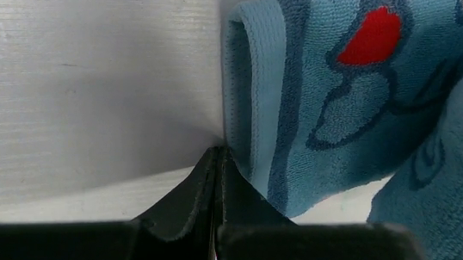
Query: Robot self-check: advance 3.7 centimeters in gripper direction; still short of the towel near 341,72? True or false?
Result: false
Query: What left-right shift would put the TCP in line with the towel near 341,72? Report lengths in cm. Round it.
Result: Roughly 5 centimeters right for the towel near 341,72.
